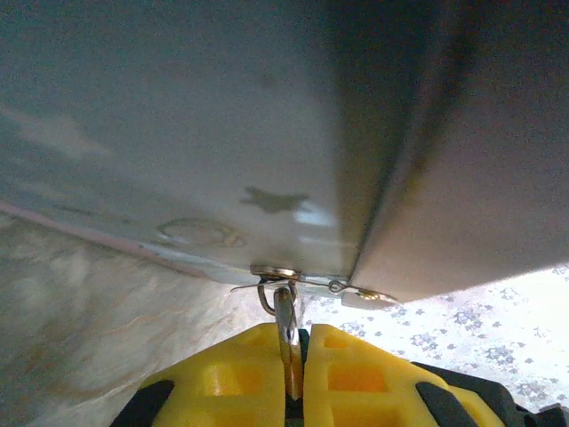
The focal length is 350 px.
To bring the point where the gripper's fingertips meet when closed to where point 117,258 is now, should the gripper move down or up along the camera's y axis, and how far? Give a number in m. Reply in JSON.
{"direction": "up", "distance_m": 0.023}

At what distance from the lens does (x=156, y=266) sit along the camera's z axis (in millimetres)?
118

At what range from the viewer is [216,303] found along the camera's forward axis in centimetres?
18.2

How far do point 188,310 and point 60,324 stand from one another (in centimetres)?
7.2

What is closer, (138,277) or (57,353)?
(57,353)

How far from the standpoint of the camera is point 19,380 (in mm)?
71

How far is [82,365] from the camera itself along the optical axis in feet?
0.29

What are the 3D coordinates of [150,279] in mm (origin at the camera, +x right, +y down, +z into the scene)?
(-46, 22, 116)

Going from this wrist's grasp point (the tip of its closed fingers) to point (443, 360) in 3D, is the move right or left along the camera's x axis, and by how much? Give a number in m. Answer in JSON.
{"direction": "right", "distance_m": 0.282}

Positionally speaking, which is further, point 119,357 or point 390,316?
point 390,316

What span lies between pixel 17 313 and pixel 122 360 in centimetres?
4.5

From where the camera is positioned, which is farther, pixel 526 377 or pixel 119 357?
pixel 526 377

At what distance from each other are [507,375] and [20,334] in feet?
2.48

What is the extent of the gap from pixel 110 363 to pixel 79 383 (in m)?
0.01

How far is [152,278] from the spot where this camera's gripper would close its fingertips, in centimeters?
5.4

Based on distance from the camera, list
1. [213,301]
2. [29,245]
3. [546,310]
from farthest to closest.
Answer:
[546,310], [213,301], [29,245]

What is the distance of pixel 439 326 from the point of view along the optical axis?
2.042 feet

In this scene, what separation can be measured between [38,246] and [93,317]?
2.8cm

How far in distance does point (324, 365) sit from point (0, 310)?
0.06 m

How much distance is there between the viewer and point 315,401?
57mm

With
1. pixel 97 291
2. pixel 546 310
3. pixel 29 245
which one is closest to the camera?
pixel 29 245

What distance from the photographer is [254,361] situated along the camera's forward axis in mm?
71

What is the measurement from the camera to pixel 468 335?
2.022ft

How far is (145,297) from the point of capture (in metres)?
0.11

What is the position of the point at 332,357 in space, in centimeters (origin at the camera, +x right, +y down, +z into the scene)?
(0.9, 3.0, 7.2)

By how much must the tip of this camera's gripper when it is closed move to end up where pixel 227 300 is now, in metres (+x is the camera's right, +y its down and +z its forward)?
(-0.036, 0.014, 0.105)

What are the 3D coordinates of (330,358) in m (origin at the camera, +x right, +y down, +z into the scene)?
(0.008, 0.030, 0.071)
